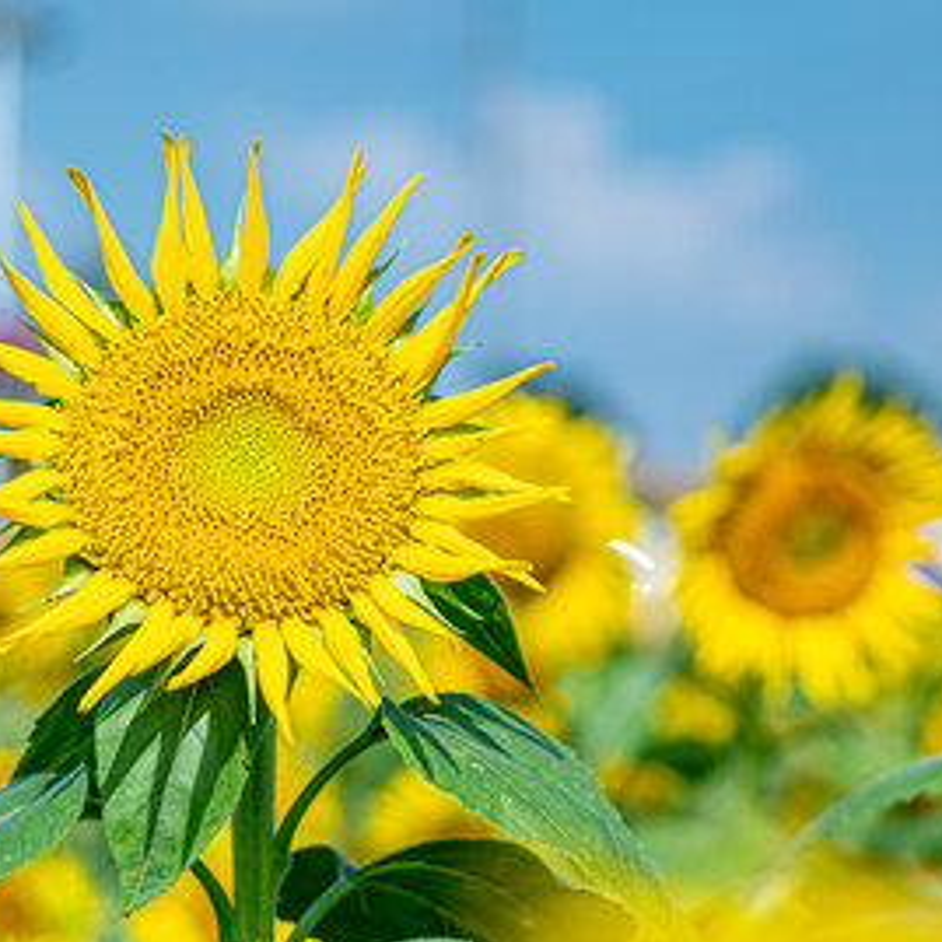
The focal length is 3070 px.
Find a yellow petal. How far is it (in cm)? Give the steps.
Pixel: (169, 243)
Edge pixels: (169, 138), (169, 309)
Apparent size = 309 - 138 = 171 px
True size: about 5.6 cm
Distance from the camera = focal length * true size / apparent size = 3070 * 5.6 / 171 = 100.5 cm
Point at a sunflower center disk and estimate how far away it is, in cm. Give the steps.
Pixel: (243, 460)
Edge pixels: (68, 449), (418, 471)
Apparent size = sqrt((418 - 68)^2 + (471 - 449)^2) = 351 px
True size: about 11.5 cm
Distance from the camera = focal length * true size / apparent size = 3070 * 11.5 / 351 = 100.6 cm
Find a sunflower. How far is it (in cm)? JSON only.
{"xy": [239, 446], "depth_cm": 100.5}
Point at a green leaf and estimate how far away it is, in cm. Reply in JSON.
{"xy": [478, 915], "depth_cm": 104.2}
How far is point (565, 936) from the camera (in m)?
1.021
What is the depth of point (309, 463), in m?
1.012
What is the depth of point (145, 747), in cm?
97.5
